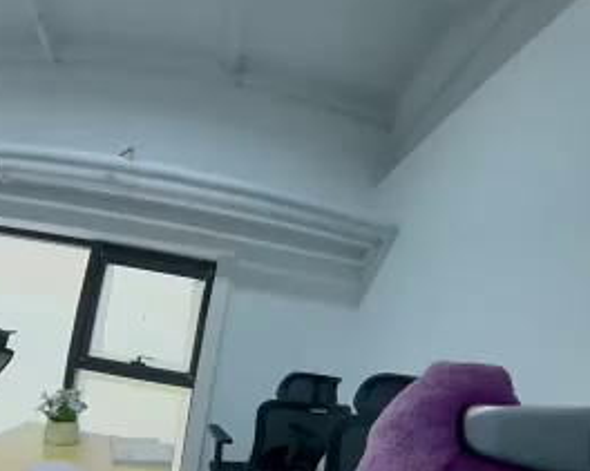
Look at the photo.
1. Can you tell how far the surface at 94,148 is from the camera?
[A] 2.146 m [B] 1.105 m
A
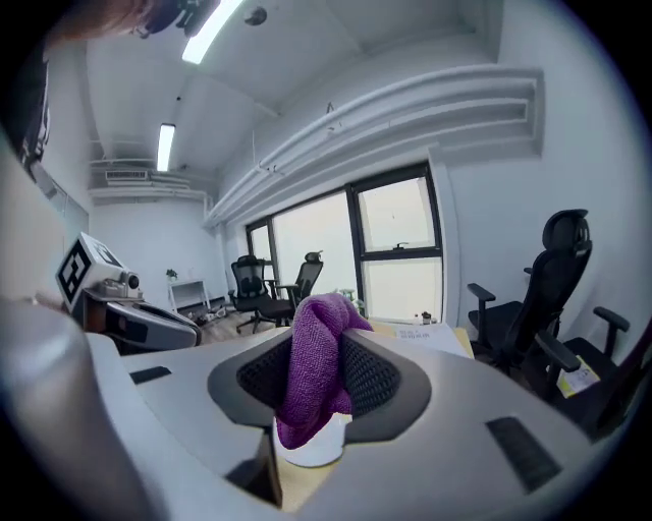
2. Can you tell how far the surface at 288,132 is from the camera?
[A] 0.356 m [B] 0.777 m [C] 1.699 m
C
